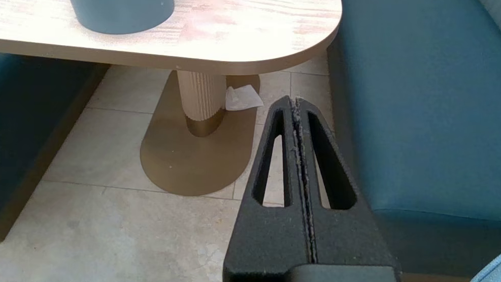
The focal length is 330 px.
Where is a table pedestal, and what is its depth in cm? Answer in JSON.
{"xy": [192, 164], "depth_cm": 109.3}
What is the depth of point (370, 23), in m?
0.956
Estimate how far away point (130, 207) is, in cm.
98.3
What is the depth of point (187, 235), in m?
0.942
